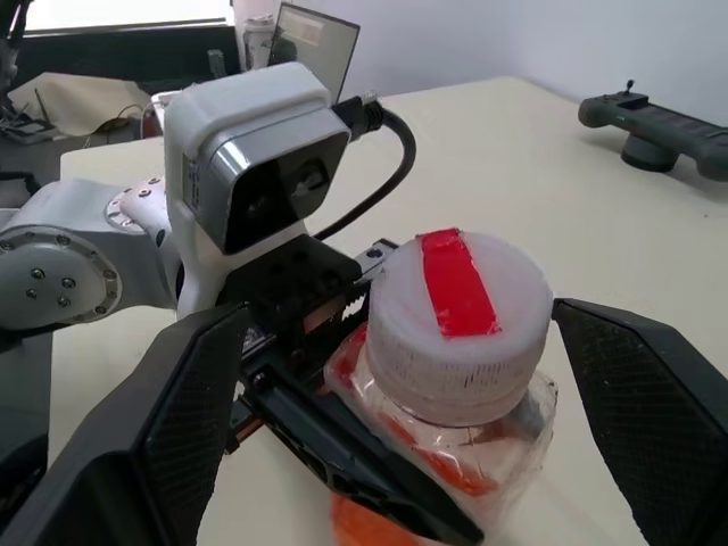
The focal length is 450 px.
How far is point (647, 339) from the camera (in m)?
0.074
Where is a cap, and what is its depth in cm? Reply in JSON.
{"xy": [461, 307], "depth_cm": 9.6}
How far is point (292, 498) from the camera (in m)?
0.250
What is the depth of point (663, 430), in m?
0.068
